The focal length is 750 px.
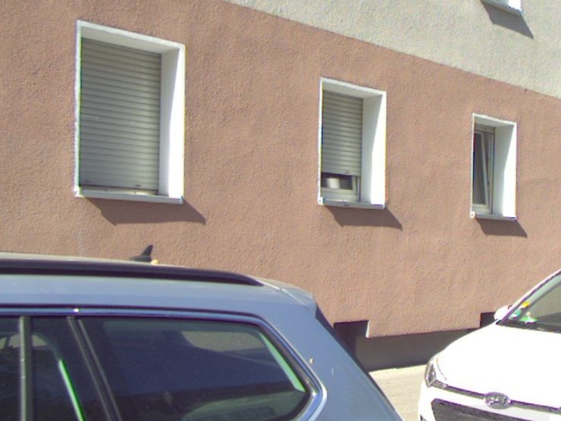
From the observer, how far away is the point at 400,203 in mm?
9059

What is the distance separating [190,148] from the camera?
23.3ft

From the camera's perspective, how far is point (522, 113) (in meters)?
10.8

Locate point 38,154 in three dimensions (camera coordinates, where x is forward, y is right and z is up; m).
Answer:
(6.13, -1.96, 0.43)

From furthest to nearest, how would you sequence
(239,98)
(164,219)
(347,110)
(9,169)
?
(347,110) → (239,98) → (164,219) → (9,169)

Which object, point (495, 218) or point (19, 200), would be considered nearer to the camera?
point (19, 200)

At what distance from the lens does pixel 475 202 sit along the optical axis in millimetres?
10714

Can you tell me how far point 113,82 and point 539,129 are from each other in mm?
6747

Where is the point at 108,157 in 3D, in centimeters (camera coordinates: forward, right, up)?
(691, -157, 46)

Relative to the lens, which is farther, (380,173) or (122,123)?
(380,173)

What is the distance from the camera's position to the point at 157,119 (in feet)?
23.8

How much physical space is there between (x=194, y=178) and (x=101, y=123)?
97 centimetres

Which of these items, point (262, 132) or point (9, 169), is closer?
point (9, 169)

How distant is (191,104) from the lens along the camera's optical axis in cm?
711

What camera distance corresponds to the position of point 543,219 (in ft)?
36.7

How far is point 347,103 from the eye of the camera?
893 centimetres

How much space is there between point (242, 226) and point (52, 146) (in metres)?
2.04

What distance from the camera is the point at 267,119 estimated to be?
772 centimetres

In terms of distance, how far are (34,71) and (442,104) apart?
533 cm

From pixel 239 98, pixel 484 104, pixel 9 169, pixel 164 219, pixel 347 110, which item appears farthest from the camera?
pixel 484 104

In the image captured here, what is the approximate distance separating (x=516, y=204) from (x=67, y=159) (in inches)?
269

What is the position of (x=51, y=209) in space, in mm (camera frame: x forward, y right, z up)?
(6189, -1881, 3)

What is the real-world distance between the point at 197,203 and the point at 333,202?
1.79 m
